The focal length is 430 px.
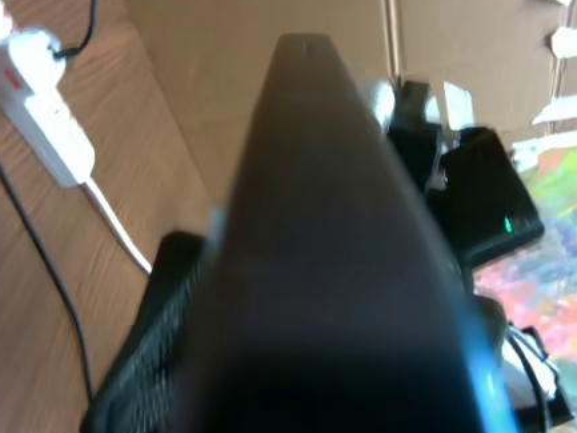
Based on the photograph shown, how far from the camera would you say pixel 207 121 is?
871mm

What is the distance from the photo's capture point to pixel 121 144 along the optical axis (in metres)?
0.628

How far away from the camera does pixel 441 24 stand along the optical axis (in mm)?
757

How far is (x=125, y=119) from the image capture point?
2.156 ft

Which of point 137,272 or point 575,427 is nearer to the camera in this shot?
point 137,272

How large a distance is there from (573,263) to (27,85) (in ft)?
4.261

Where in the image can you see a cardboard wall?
(276, 25)

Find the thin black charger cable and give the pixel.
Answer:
(39, 245)

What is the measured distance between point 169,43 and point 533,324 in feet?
4.296

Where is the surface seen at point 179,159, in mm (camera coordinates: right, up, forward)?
(-209, 110, 840)

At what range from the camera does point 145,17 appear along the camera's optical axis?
0.752 m

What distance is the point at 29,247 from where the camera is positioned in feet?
1.352

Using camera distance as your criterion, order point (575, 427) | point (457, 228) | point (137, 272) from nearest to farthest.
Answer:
1. point (457, 228)
2. point (137, 272)
3. point (575, 427)

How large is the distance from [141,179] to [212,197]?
12.69 inches

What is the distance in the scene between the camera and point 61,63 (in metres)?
0.416

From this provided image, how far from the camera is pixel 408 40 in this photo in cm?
77.4

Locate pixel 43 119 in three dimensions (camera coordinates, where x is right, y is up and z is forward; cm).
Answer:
(-23.8, 9.4, 42.7)

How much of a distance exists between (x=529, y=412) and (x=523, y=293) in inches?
37.77

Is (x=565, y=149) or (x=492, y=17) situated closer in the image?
(x=492, y=17)
